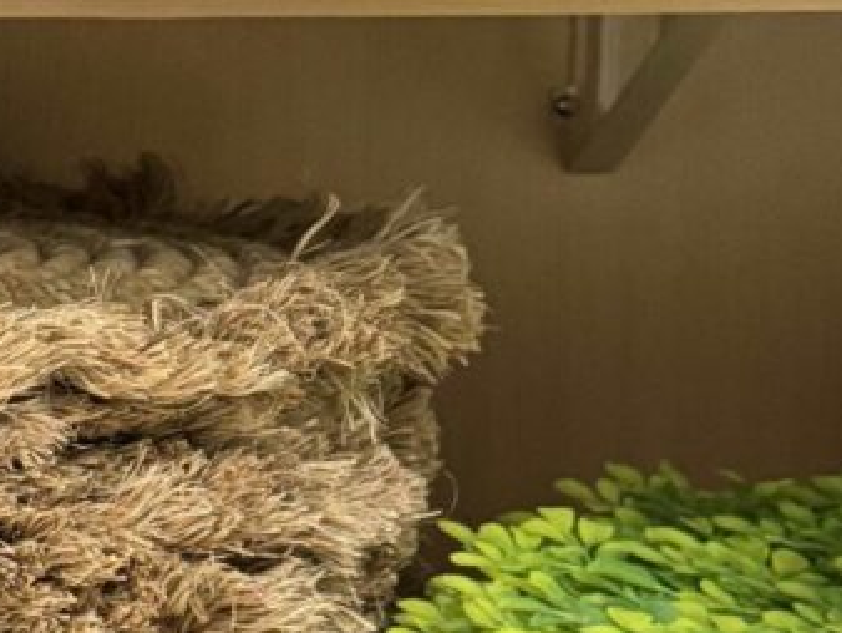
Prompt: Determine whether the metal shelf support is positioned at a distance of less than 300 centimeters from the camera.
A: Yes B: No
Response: A

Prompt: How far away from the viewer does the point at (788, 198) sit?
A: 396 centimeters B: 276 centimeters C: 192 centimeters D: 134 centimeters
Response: D

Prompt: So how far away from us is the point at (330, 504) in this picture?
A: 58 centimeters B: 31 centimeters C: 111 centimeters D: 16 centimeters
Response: C

